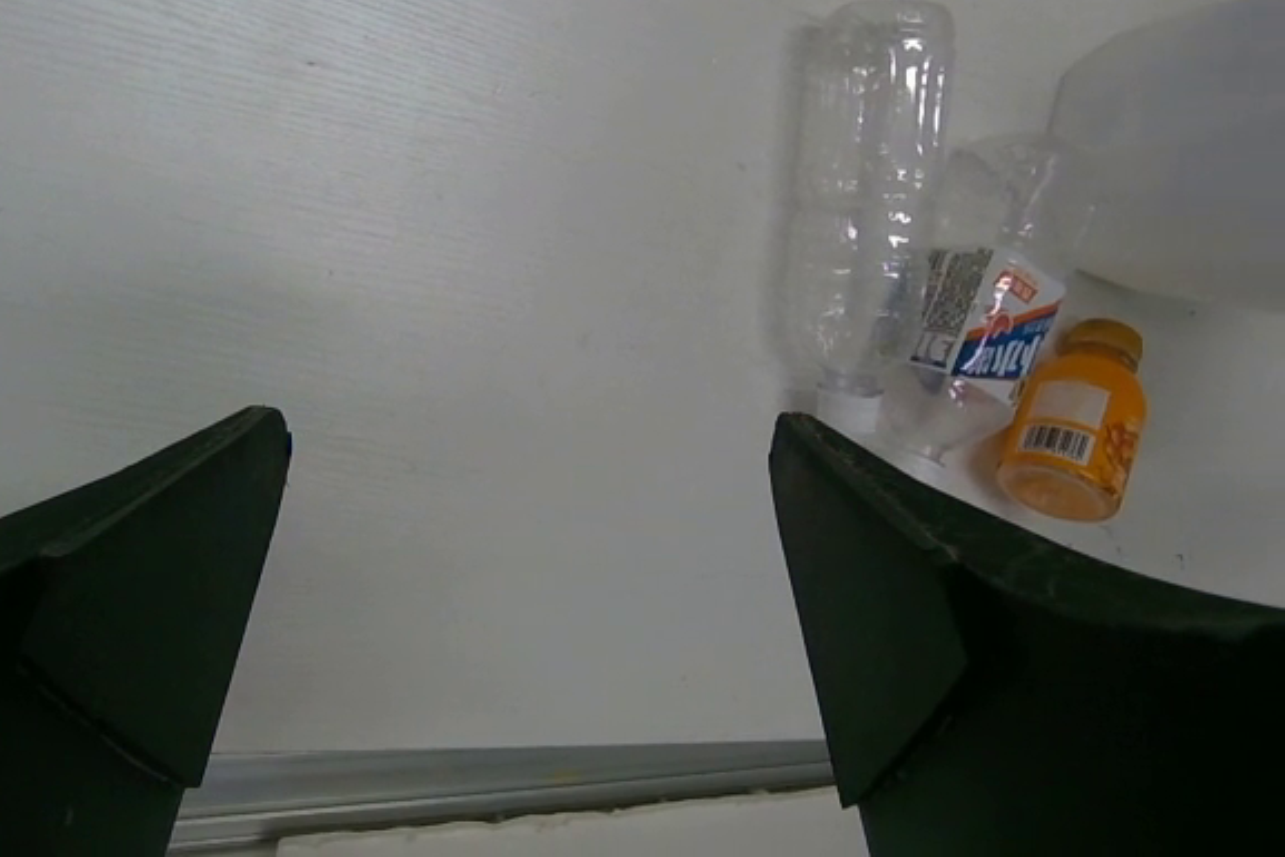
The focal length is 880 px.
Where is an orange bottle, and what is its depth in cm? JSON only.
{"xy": [1070, 450], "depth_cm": 48.2}
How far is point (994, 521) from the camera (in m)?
0.096
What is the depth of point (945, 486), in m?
0.521
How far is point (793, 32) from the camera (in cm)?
44.4
